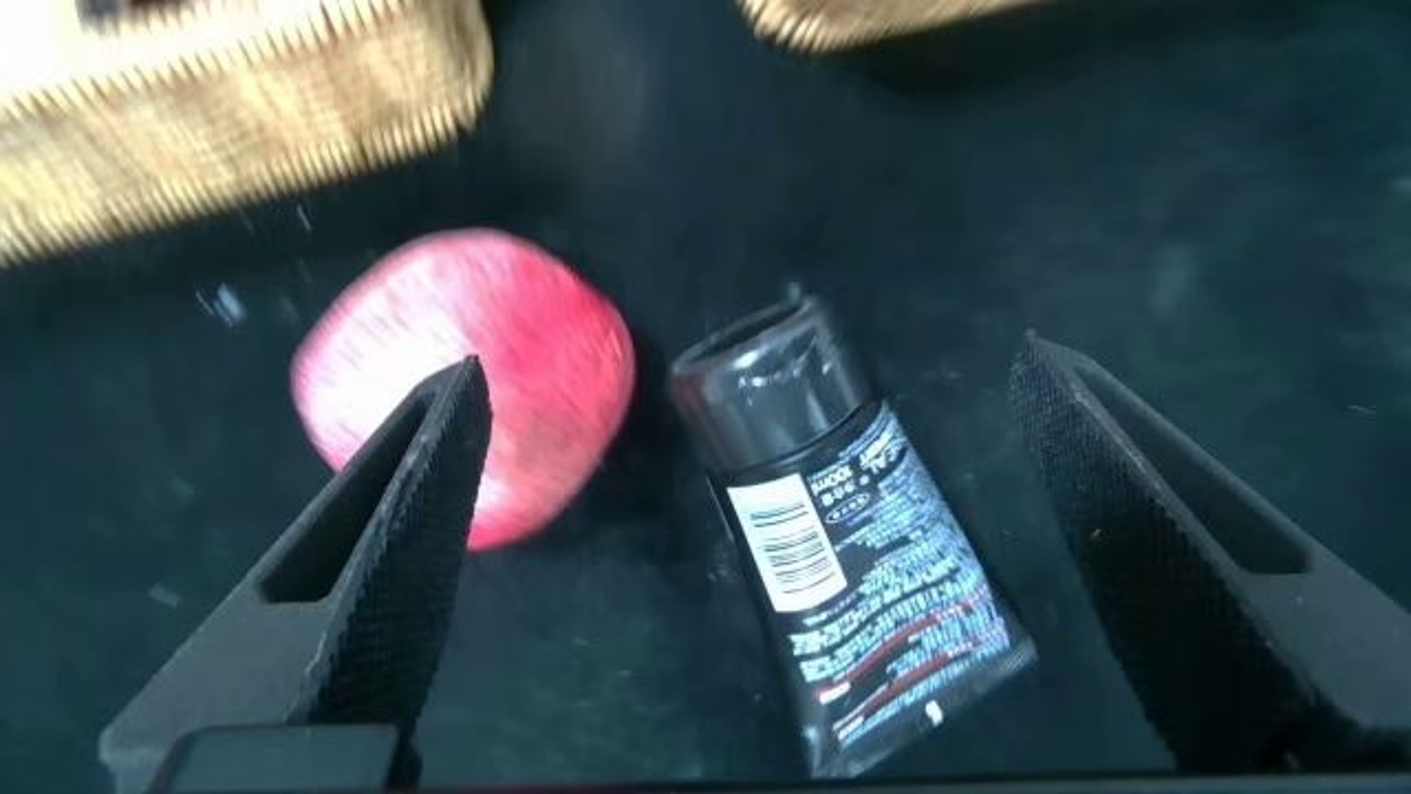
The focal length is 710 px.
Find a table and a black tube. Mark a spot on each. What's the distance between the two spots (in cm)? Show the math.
Table: at (1235, 243), depth ≈ 22.9 cm
Black tube: at (849, 561), depth ≈ 17.8 cm
Gap in the image plane ≈ 16.5 cm
Depth gap = 22.9 − 17.8 = 5.1 cm
Straight-line distance = √(gap in the image plane² + depth gap²) = √(16.5² + 5.1²) = 17.3 cm
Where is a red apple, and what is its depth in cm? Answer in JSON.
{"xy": [536, 380], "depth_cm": 14.8}
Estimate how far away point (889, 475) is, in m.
0.17
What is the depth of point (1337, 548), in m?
0.23
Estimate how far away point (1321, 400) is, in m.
0.23
